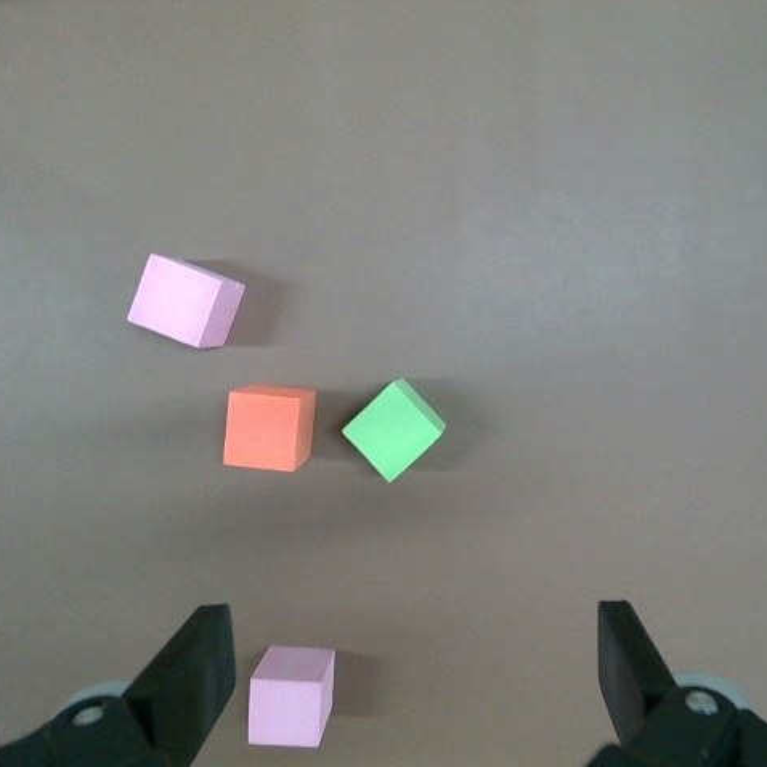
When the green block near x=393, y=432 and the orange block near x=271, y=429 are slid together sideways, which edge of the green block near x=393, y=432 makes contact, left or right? left
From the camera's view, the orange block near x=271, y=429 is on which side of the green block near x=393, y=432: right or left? left
